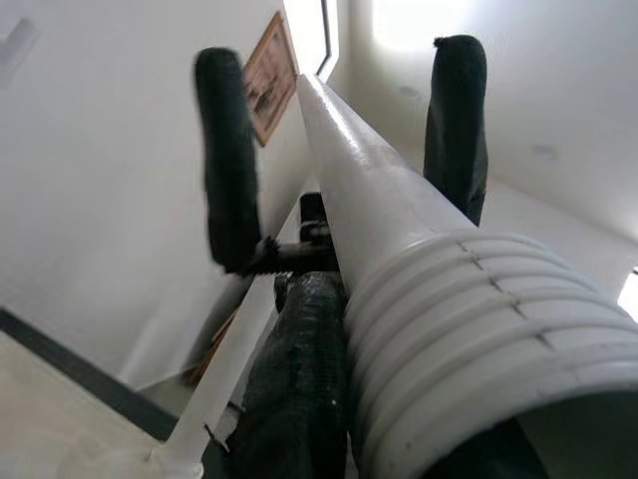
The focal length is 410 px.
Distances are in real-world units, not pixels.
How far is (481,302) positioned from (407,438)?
25 millimetres

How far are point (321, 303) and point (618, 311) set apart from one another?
0.179ft

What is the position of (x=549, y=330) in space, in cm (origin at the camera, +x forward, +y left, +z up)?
(6.5, -3.6, -1.5)

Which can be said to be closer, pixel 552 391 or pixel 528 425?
pixel 552 391

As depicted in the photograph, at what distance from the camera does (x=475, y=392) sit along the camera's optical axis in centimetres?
6.0

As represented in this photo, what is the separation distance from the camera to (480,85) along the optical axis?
130mm

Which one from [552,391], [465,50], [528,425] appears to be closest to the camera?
[552,391]

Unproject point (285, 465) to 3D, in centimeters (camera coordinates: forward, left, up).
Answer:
(6.2, 0.6, -3.5)

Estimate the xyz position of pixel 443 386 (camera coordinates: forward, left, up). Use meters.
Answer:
(0.064, -0.019, -0.023)

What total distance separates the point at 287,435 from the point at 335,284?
0.093ft

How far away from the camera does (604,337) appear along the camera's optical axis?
0.212 feet

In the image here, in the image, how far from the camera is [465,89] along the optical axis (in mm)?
129

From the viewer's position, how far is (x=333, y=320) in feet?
0.227

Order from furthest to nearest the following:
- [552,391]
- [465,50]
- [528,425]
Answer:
[465,50]
[528,425]
[552,391]

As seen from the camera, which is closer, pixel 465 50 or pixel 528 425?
pixel 528 425

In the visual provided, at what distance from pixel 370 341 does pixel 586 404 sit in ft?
0.139

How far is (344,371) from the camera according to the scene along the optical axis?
7.0cm

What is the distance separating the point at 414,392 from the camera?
6.6 centimetres

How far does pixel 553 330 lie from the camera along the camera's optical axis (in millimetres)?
65

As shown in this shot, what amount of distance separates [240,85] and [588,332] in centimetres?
11.3

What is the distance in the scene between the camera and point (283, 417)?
0.067m
